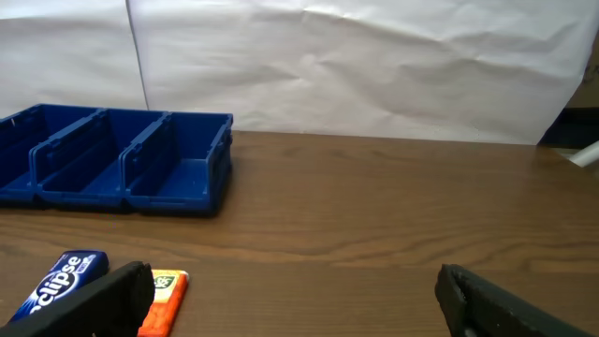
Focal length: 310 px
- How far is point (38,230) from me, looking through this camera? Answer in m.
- Around 0.342 meters
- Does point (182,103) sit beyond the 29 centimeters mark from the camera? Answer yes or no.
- Yes
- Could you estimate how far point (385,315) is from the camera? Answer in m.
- Around 0.273 meters
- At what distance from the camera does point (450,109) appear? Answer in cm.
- Around 57.2 centimeters
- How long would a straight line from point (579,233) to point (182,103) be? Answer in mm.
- Around 637 millimeters
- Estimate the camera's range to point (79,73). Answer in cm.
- Around 54.5 centimeters
